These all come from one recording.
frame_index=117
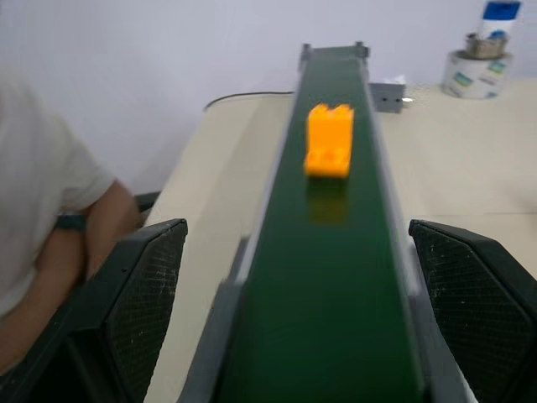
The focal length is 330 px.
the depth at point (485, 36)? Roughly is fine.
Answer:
Roughly 21 in from the viewpoint.
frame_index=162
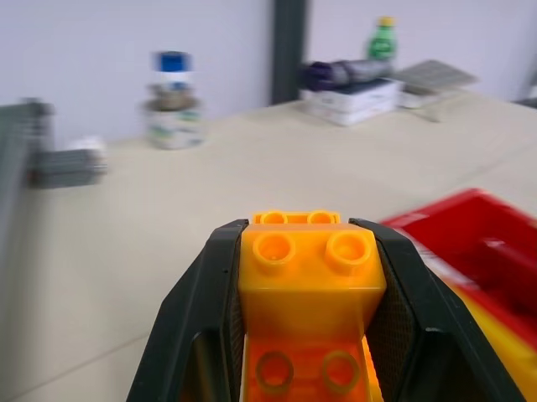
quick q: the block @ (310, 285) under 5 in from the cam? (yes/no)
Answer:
Yes
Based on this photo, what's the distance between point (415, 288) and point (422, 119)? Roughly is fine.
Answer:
The distance is about 27 in.
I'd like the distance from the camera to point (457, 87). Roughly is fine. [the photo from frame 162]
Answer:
About 28 in.
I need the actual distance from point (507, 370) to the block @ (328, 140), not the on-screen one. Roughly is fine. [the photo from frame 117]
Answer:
Straight line: 6 in.
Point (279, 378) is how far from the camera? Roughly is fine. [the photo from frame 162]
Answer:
3 in.
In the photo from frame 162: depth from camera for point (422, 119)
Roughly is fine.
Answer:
It's 26 in away.
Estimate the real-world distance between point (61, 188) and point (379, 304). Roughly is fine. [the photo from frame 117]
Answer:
Roughly 25 in in a straight line.
